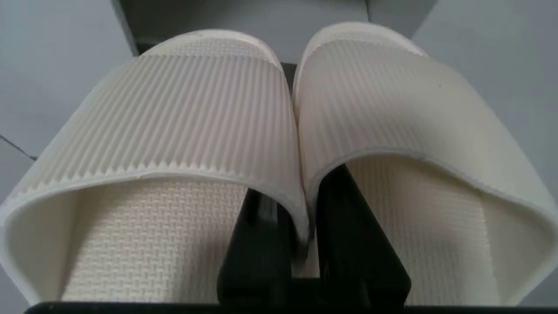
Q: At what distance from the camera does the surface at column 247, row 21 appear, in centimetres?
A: 37.3 cm
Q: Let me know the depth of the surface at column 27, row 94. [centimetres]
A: 32.2 cm
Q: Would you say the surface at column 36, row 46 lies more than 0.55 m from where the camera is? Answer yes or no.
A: no
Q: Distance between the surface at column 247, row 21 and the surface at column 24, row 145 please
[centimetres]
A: 38.6 cm
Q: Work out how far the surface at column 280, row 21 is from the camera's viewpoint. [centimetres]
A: 37.7 cm
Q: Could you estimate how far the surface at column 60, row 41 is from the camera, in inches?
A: 9.9 in
